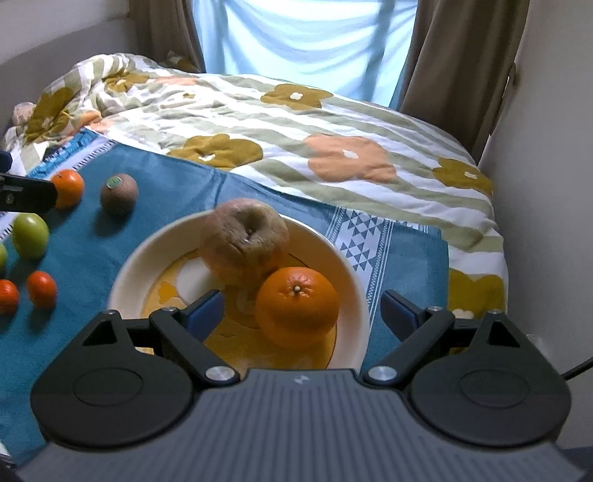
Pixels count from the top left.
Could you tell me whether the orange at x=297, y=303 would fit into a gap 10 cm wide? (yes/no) yes
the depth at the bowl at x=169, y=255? 23.5 cm
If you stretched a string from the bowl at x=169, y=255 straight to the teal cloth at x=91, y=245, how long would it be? 11.4 cm
